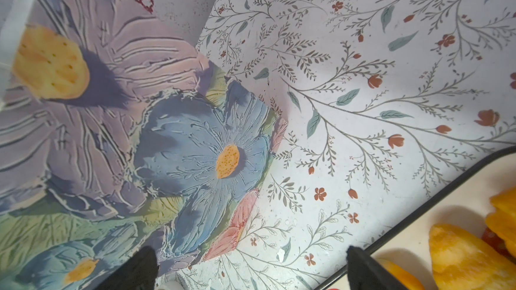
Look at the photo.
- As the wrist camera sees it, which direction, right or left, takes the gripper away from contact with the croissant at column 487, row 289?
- Left.
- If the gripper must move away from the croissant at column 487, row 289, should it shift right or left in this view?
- Left.
